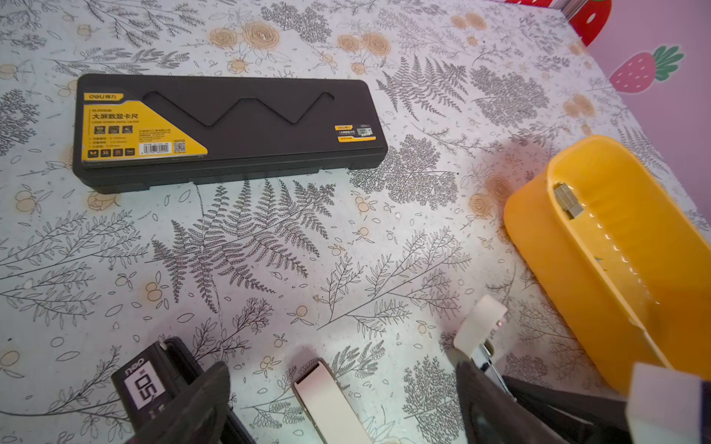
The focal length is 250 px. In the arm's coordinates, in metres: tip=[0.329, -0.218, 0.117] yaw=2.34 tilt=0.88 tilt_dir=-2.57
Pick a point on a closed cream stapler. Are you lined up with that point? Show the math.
Closed cream stapler: pixel (327, 396)
Spot straight below the gripper: (310, 359)
Error right in the picture ≈ 0.008 m
Error up in the picture ≈ -0.019 m
Picture right, in the arm's axes = (cos(yaw), sin(yaw)) = (cos(2.34), sin(2.34)) = (-0.696, 0.718)
Picture up, in the arm's axes = (-sin(yaw), cos(yaw)) = (-0.718, -0.696)
Move = error right × picture right + error up × picture up = 0.008 × (-0.696, 0.718) + (-0.019) × (-0.718, -0.696) = (0.008, 0.019) m
Goal = tip + move = (0.329, -0.218) + (0.008, 0.019) = (0.337, -0.199) m
Length of the move = √(0.008² + 0.019²) = 0.021 m
Lined up (within 0.02 m)? 0.021 ≥ 0.02, so no
